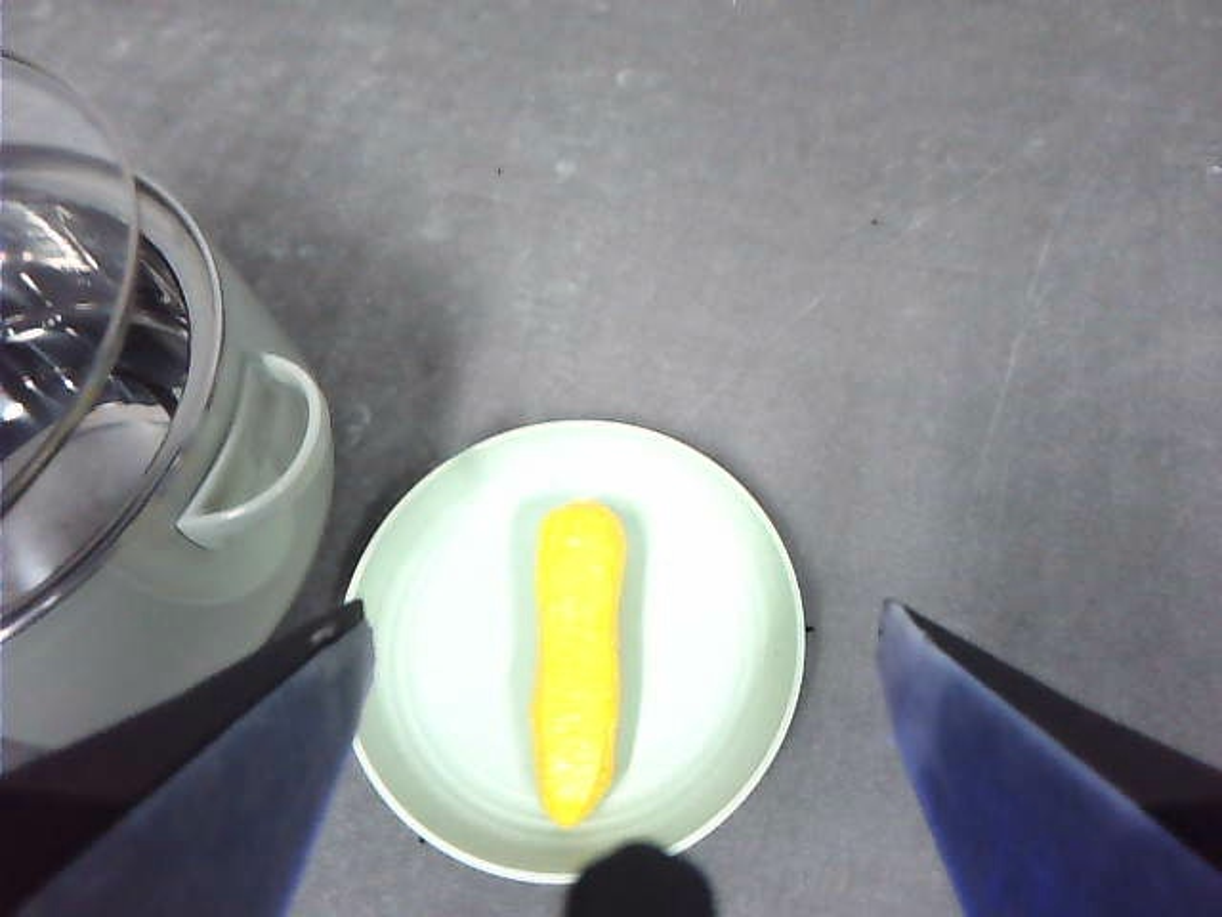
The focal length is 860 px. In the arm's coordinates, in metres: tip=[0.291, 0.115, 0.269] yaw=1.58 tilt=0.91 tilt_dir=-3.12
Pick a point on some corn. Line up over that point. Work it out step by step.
Corn: pixel (577, 652)
Where the gripper would land: (627, 839)
Gap right in the image: about -0.021 m
Gap up in the image: about 0.065 m
Image right, in the arm's axes = (cos(yaw), sin(yaw)) = (cos(1.58), sin(1.58)) = (-0.009, 1.000)
Image up, in the arm's axes = (-sin(yaw), cos(yaw)) = (-1.000, -0.009)
Move = gap right * image right + gap up * image up = -0.021 * (-0.009, 1.000) + 0.065 * (-1.000, -0.009) = (-0.065, -0.022) m
Goal = tip + move = (0.291, 0.115) + (-0.065, -0.022) = (0.226, 0.093) m
Length of the move = sqrt((-0.065)^2 + (-0.022)^2) = 0.069 m
Lined up already (within 0.02 m)? 0.069 >= 0.02, so no
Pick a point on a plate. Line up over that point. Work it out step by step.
Plate: pixel (726, 633)
Where the gripper would land: (627, 839)
Gap right in the image: about 0.043 m
Gap up in the image: about 0.084 m
Image right, in the arm's axes = (cos(yaw), sin(yaw)) = (cos(1.58), sin(1.58)) = (-0.009, 1.000)
Image up, in the arm's axes = (-sin(yaw), cos(yaw)) = (-1.000, -0.009)
Move = gap right * image right + gap up * image up = 0.043 * (-0.009, 1.000) + 0.084 * (-1.000, -0.009) = (-0.084, 0.042) m
Goal = tip + move = (0.291, 0.115) + (-0.084, 0.042) = (0.207, 0.157) m
Length of the move = sqrt((-0.084)^2 + 0.042^2) = 0.094 m
Lined up already (within 0.02 m)? 0.094 >= 0.02, so no
